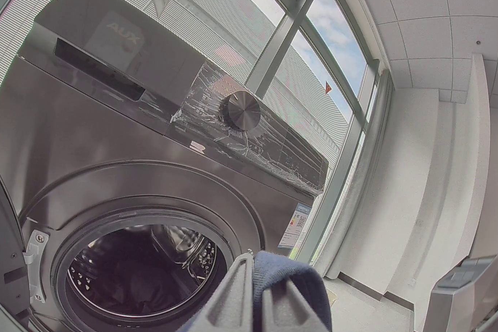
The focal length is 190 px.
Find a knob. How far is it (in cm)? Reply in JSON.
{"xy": [242, 107], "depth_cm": 26.6}
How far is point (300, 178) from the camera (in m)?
0.375
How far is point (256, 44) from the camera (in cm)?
117.5
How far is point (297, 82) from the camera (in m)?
1.416
